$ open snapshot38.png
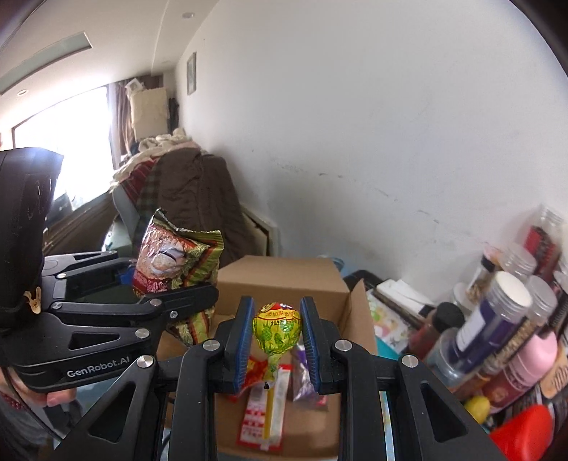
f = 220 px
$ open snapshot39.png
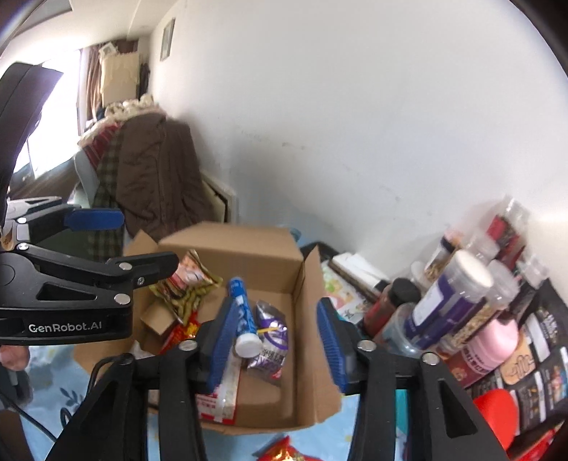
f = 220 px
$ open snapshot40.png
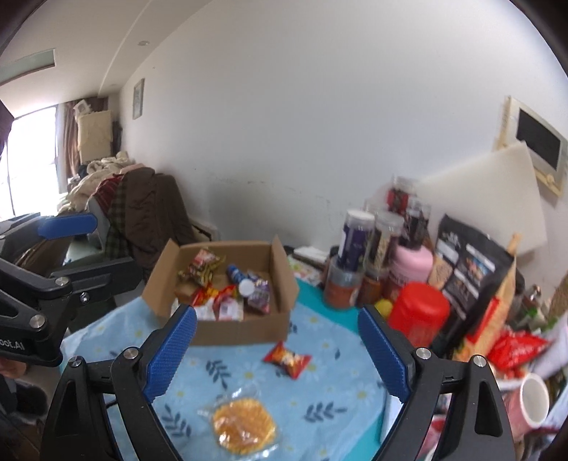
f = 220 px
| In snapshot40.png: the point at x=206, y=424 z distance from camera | 21.3 centimetres |
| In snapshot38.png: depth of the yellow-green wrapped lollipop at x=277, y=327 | 9.9 centimetres |
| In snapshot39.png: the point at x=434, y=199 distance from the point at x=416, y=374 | 37.1 centimetres |
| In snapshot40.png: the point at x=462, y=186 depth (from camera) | 38.4 centimetres |
